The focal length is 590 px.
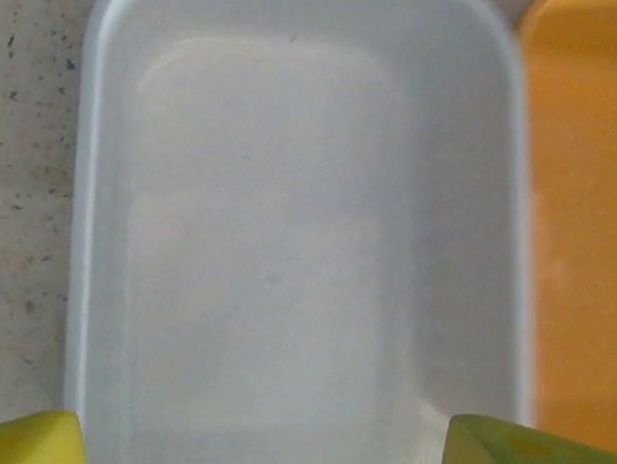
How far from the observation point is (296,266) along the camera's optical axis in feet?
0.884

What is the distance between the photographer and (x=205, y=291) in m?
0.256

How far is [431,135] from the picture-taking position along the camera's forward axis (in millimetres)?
277

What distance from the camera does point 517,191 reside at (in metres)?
0.226

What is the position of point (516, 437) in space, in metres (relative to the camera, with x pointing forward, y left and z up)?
(0.083, -0.028, -0.028)

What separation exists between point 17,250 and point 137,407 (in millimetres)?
83

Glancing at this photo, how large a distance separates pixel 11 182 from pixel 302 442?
0.170 meters

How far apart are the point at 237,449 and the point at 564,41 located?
0.247 metres

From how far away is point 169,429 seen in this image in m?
0.247

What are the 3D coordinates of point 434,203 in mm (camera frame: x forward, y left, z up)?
(275, -57, 13)

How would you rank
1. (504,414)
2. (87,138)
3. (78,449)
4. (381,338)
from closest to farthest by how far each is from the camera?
(78,449) < (87,138) < (504,414) < (381,338)

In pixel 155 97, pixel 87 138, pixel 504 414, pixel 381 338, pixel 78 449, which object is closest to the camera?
pixel 78 449

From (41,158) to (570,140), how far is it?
0.257 meters

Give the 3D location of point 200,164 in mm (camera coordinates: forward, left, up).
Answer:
(255, 47, 29)

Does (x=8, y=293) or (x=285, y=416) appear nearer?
(x=8, y=293)

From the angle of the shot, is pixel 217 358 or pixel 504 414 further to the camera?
pixel 217 358

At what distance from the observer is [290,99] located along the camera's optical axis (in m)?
0.267

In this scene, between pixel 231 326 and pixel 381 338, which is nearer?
pixel 231 326

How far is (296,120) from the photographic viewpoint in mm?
268

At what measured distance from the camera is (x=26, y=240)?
0.237 metres

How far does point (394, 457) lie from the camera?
0.279m

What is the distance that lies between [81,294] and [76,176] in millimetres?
38

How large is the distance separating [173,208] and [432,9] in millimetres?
135
